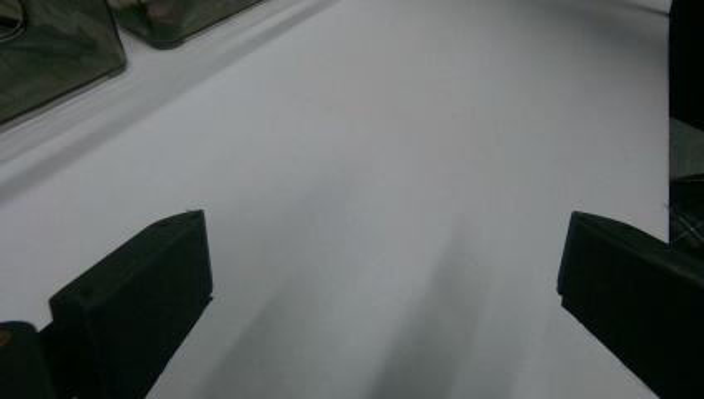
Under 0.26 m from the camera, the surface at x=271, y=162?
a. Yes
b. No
a
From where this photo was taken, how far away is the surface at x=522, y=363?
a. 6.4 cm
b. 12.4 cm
b
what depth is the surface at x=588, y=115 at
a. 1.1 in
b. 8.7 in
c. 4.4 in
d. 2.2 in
b
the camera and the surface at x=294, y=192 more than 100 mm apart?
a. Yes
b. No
a
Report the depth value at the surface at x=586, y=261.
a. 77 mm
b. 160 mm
a
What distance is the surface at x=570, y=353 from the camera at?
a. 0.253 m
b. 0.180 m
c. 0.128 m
c
